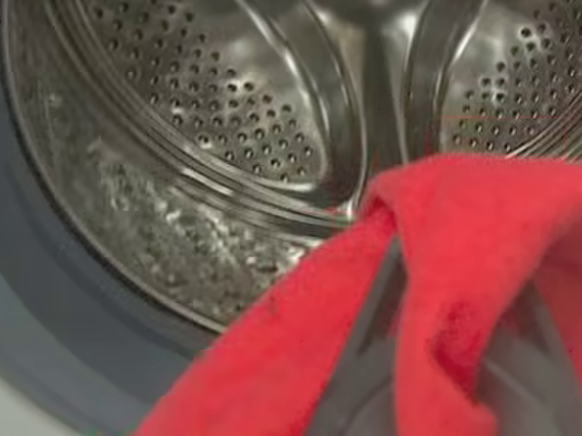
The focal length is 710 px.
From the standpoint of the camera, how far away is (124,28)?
25.95 inches

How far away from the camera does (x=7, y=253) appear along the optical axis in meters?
0.294

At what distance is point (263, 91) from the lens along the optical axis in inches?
26.95

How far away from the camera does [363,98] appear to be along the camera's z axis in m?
0.683

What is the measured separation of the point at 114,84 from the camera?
678mm

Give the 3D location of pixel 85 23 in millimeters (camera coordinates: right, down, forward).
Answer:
(-169, -165, 655)

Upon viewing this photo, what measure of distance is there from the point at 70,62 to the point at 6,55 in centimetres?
36.4

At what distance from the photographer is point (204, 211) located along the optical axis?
0.682 metres

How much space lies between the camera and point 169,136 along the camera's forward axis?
2.294 ft

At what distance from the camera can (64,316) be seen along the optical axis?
31.6cm

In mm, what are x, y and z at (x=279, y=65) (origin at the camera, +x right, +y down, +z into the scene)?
(-9, -140, 672)

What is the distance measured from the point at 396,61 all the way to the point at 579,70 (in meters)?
0.174

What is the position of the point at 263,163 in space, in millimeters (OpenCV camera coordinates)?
(-24, -52, 714)

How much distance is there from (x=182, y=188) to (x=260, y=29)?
160mm

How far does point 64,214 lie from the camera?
14.50 inches
